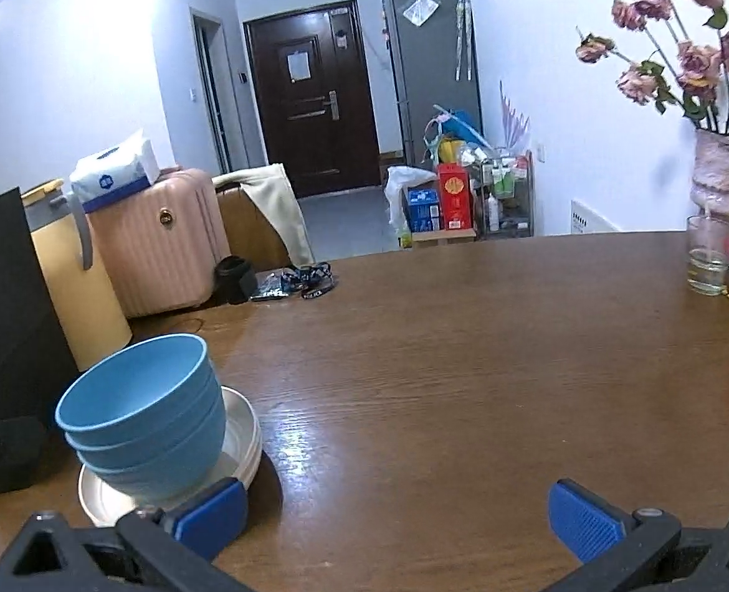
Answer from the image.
I'm trying to figure out how much farther back pixel (x=382, y=169) is than pixel (x=141, y=28). Any idea? Roughly is fine.
=> Something like 2.6 m.
what is distance of pixel (x=412, y=49) to the camera
Roughly is fine.
=> 2.9 m from the camera.
Tell which is farther away: pixel (x=42, y=431) or pixel (x=315, y=193).
=> Pixel (x=315, y=193) is the farther one.
If you measured from the camera, how much farther would pixel (x=285, y=160) be than pixel (x=625, y=128)? Roughly is fine.
=> It's 3.9 m farther away.
